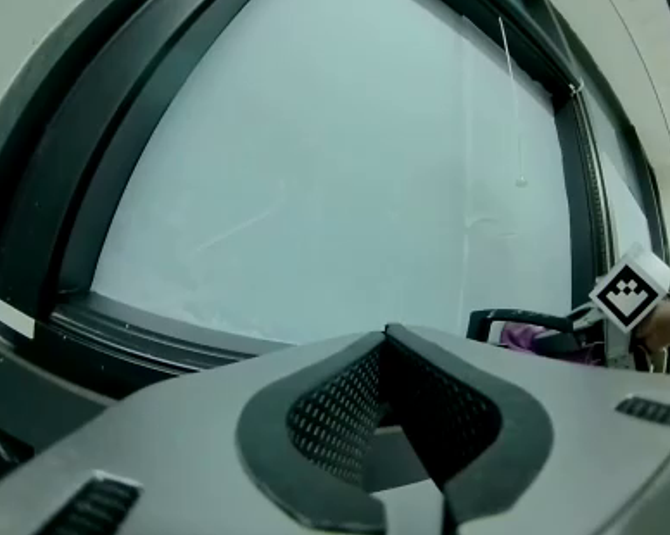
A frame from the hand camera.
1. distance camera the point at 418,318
about 31.2 centimeters
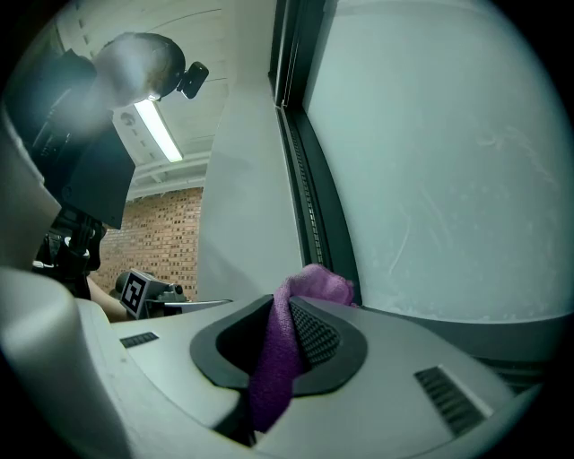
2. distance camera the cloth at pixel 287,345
about 8.2 centimeters
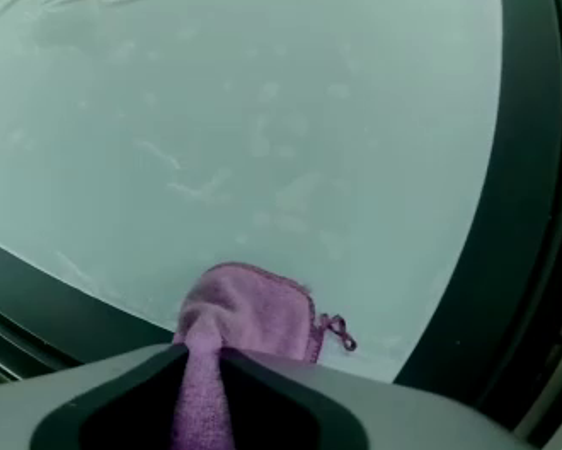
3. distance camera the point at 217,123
about 12.9 centimeters
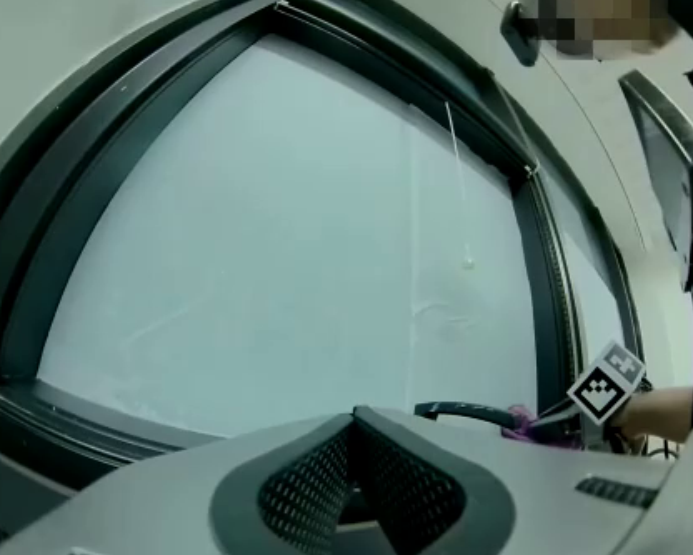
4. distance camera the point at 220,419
about 20.1 centimeters
